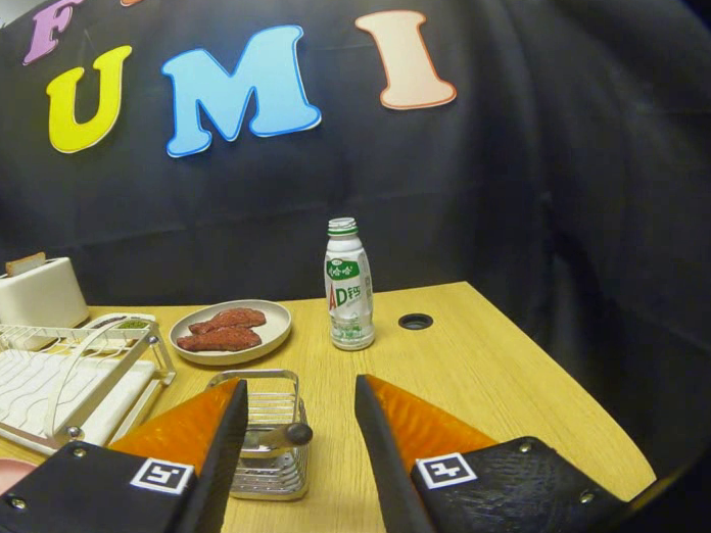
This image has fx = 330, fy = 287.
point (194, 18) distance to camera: 50.1 centimeters
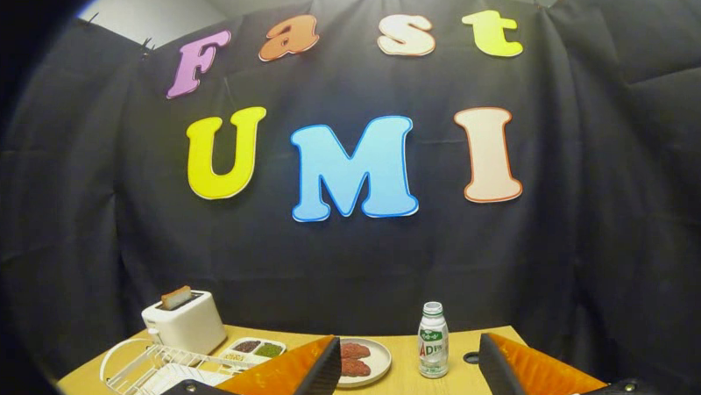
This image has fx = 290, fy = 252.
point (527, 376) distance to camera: 7.4 centimeters
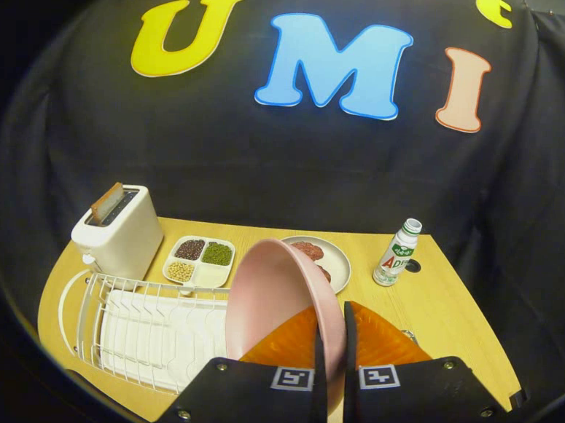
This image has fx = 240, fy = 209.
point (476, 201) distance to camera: 63.0 centimeters
